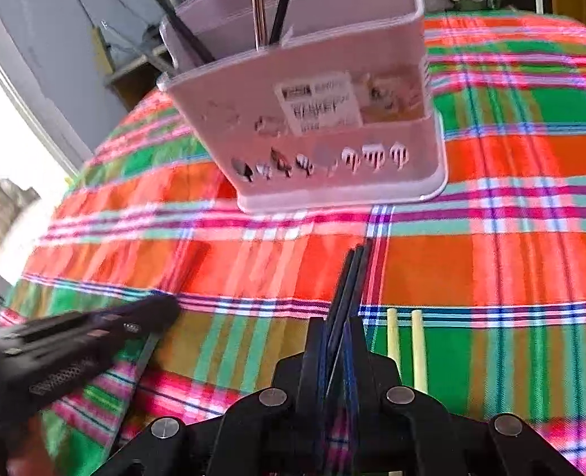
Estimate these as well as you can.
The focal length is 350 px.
[INFO] estimated depth of the spot at pixel (296, 345): 167mm
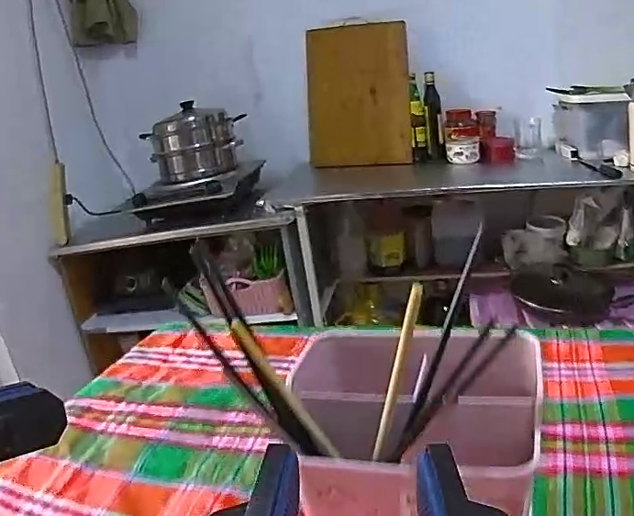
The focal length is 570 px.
[INFO] estimated depth of the spot at pixel (120, 465): 485mm
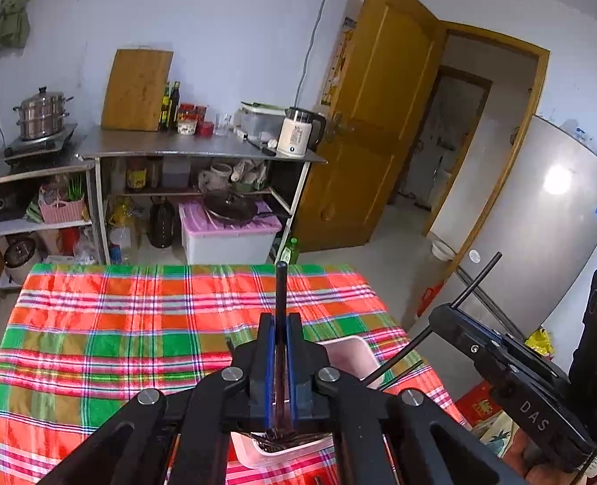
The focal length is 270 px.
[INFO] estimated depth of the spot at pixel (220, 191): 1431mm
